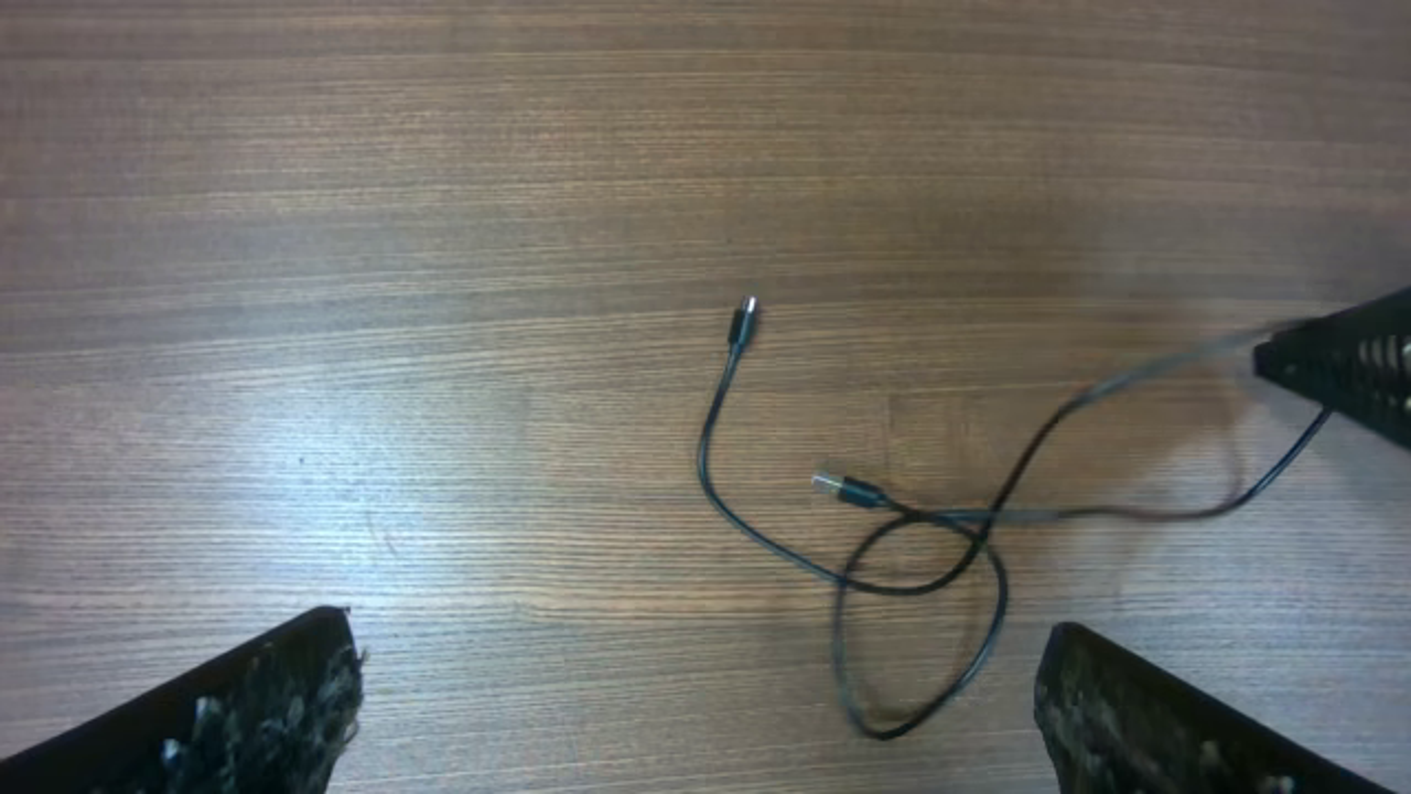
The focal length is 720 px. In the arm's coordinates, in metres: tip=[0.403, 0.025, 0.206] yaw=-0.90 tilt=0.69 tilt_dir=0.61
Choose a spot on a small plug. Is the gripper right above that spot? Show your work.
Small plug: pixel (854, 492)
Spot straight below the gripper: (676, 596)
Offset right in the image: about 0.078 m
Offset up in the image: about 0.045 m
Image right, in the arm's axes = (cos(yaw), sin(yaw)) = (cos(-0.90), sin(-0.90)) = (0.622, -0.783)
Image up, in the arm's axes = (-sin(yaw), cos(yaw)) = (0.783, 0.622)
Move = offset right * image right + offset up * image up = 0.078 * (0.622, -0.783) + 0.045 * (0.783, 0.622) = (0.084, -0.033) m
New position = tip + move = (0.403, 0.025) + (0.084, -0.033) = (0.487, -0.008) m
Length of the move = sqrt(0.084^2 + (-0.033)^2) = 0.090 m
Lined up (within 0.02 m)? 0.090 >= 0.02, so no
